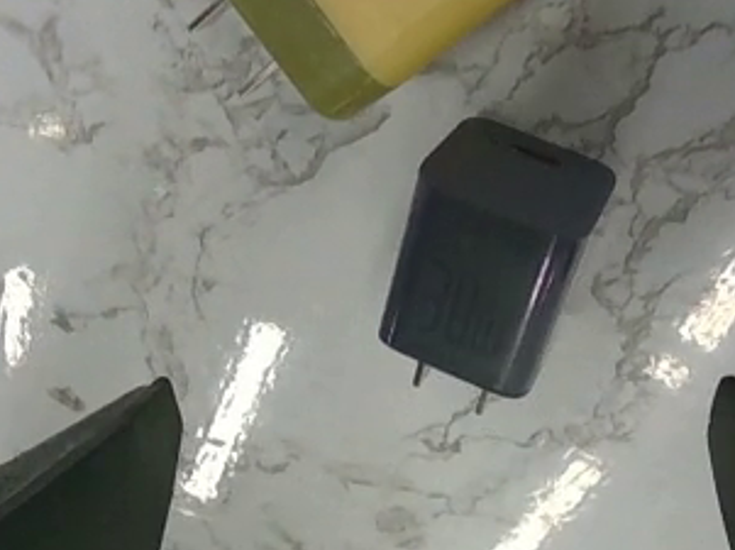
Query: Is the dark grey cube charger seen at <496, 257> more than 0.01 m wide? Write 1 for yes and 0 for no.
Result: 1
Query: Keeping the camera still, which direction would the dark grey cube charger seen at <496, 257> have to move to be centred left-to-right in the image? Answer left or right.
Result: Left.
